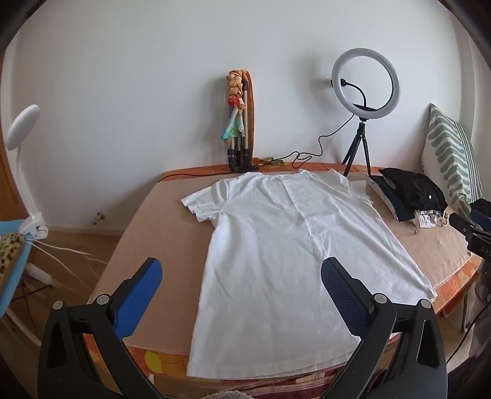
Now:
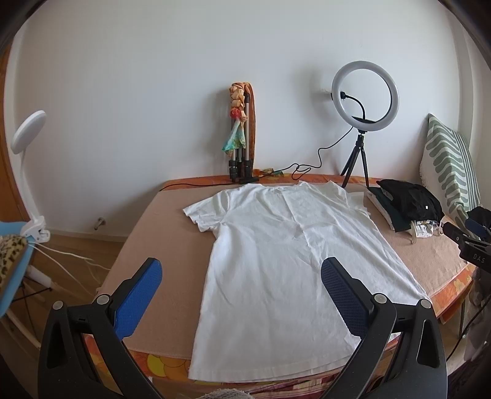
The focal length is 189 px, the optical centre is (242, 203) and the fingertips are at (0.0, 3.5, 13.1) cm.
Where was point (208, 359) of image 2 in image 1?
[207, 355]
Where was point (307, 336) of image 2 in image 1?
[311, 330]
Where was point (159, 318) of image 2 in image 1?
[156, 313]
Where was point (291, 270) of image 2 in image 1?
[293, 261]
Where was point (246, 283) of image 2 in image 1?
[246, 274]
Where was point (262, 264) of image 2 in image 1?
[263, 254]
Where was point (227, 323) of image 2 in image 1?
[227, 317]
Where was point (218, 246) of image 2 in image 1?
[217, 236]
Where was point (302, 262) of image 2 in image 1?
[304, 252]
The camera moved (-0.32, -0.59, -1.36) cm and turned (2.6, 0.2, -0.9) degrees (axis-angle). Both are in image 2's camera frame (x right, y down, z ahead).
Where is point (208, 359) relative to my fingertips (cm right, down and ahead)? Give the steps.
Match in image 1: (207, 355)
Lens distortion: too large to triangulate
Depth by eye ≈ 18.6 cm
Right of the camera ≈ -4.5 cm
Down from the camera ≈ 20.8 cm
From the fingertips = (right, down, depth) − fingertips = (-4.5, 20.8, 18.6) − (0.0, 3.5, 13.1) = (-4.5, 17.3, 5.5) cm
Would closing now pinch that exact spot? no
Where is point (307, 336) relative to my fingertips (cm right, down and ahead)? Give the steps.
Match in image 1: (311, 330)
Lens distortion: too large to triangulate
Depth by eye ≈ 20.8 cm
Right of the camera ≈ 9.4 cm
Down from the camera ≈ 18.9 cm
From the fingertips = (right, down, depth) − fingertips = (9.4, 18.9, 20.8) − (0.0, 3.5, 13.1) = (9.4, 15.4, 7.7) cm
Would closing now pinch that exact spot? no
